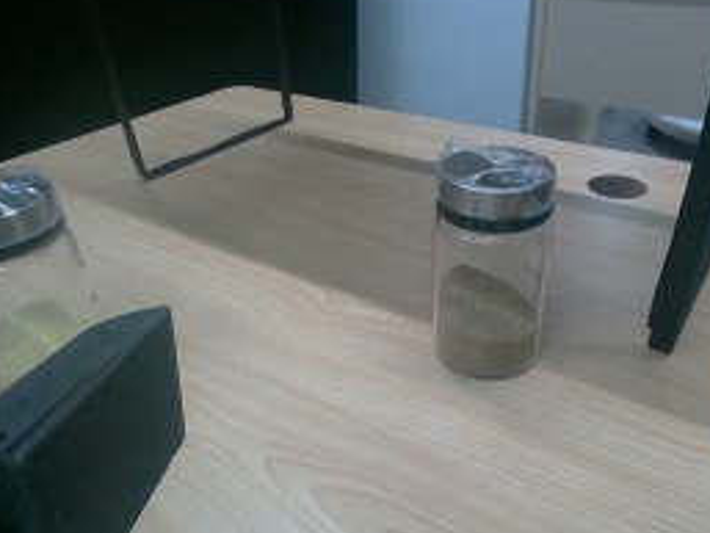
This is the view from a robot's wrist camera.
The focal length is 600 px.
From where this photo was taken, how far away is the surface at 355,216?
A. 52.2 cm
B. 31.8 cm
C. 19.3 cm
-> A
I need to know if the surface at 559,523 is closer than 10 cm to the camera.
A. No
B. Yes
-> A
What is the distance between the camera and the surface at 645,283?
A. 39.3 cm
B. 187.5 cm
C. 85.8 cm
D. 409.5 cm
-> A
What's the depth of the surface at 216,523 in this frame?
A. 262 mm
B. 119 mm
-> A
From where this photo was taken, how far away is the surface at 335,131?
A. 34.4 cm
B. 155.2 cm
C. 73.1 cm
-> C
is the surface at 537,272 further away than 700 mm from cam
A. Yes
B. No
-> B
